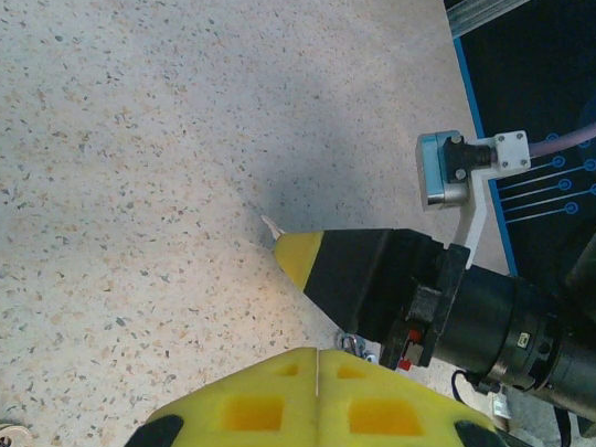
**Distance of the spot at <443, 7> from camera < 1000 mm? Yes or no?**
yes

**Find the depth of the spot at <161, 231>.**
Maybe 23.2 cm.

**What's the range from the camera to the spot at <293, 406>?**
Looks like 6.8 cm.

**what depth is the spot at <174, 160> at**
About 24.8 cm.

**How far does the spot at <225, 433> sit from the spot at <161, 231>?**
That's roughly 18.3 cm.

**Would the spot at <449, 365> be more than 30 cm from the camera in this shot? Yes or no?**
yes

